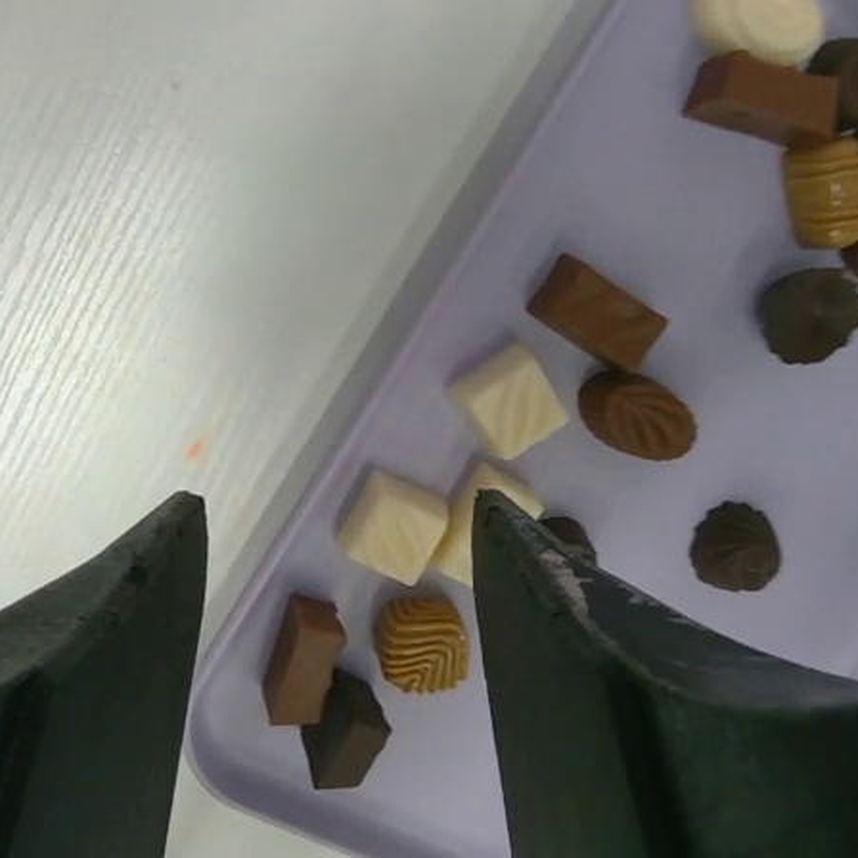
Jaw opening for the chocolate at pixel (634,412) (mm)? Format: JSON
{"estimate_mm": 23}

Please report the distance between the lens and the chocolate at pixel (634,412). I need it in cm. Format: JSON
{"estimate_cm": 24.3}

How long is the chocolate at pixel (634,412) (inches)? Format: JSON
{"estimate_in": 1.5}

